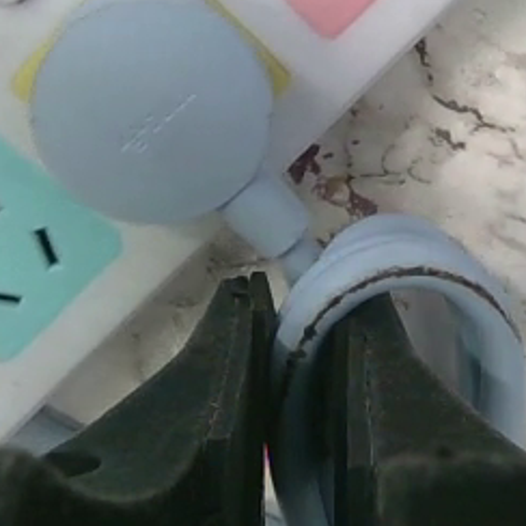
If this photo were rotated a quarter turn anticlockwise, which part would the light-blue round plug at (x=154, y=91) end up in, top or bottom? Bottom
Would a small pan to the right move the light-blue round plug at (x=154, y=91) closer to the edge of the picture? Yes
